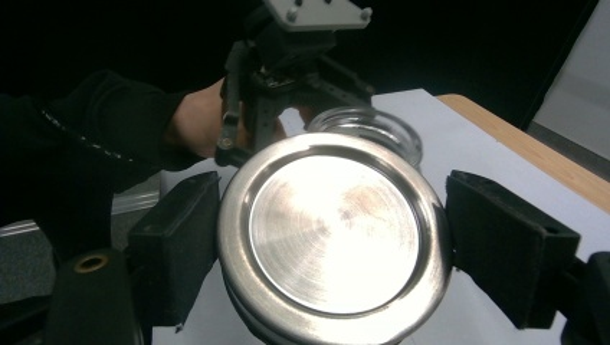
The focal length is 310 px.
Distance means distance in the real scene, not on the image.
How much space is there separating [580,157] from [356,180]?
1.905 meters

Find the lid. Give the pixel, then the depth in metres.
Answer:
(334,233), 0.082 metres

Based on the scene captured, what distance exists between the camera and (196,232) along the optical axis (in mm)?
74

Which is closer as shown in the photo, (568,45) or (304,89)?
(304,89)

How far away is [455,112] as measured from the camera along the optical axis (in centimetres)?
55.9

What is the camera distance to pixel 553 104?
1576 millimetres

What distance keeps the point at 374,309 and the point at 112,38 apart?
3.062 feet

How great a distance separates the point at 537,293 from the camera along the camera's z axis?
6.4 cm

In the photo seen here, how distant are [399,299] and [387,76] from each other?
1.093 metres

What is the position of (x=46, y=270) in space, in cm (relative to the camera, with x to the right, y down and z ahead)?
(-92.0, 35.3, 110.7)

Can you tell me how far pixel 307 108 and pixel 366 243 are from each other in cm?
16.3

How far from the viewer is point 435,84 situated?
1.178 m

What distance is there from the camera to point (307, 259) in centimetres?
7.9

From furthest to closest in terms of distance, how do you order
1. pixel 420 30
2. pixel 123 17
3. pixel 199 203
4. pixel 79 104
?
pixel 420 30 > pixel 123 17 > pixel 79 104 > pixel 199 203

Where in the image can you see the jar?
(367, 125)

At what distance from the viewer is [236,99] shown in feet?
0.603

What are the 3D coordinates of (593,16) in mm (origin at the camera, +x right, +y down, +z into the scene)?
(1257, -678, 1359)

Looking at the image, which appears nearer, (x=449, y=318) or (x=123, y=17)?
(x=449, y=318)

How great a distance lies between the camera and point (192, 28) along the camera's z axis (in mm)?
823
